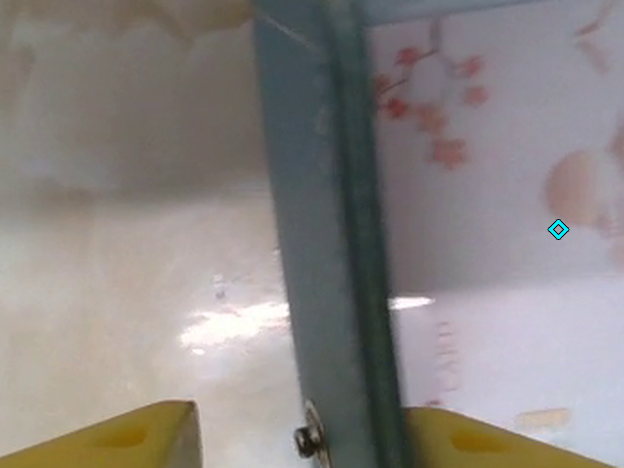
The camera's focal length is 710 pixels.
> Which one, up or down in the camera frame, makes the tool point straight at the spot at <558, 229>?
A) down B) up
B
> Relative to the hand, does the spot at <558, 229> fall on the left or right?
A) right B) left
A
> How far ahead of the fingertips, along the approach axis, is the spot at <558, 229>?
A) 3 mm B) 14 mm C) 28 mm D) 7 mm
C
